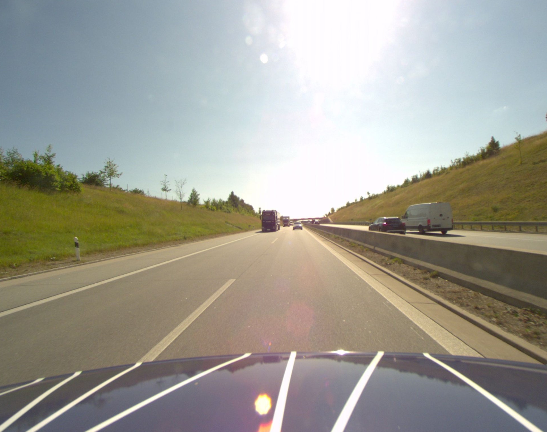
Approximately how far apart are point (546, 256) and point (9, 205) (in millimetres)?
26243

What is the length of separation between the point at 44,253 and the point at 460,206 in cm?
2302

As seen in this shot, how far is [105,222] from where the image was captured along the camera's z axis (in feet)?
67.5

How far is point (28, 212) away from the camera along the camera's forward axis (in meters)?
15.9

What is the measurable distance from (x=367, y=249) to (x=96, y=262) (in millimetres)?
13187

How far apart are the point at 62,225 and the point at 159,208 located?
17.8 metres

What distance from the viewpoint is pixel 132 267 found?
36.6 feet

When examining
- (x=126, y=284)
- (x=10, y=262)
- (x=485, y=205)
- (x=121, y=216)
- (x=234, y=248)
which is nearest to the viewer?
(x=126, y=284)

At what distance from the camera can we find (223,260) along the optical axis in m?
12.0

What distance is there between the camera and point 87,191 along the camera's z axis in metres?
27.2

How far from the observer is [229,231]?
4137 centimetres

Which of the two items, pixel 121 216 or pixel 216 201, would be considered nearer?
pixel 121 216

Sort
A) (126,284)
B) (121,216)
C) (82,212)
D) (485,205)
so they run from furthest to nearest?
(485,205), (121,216), (82,212), (126,284)

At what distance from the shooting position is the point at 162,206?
125 feet

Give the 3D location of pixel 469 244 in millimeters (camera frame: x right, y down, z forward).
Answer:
(10015, 1450, 12300)

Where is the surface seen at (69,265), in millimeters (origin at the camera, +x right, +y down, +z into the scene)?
(-9143, 2250, 12448)

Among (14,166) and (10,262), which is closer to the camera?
(10,262)

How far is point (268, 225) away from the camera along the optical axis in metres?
44.0

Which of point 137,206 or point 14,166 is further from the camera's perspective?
point 137,206

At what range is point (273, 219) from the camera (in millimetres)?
43953

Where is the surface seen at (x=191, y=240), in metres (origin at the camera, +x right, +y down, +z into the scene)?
(-7.96, 2.46, 26.26)

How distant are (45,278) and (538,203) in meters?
34.1

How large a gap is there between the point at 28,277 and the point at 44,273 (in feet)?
2.10
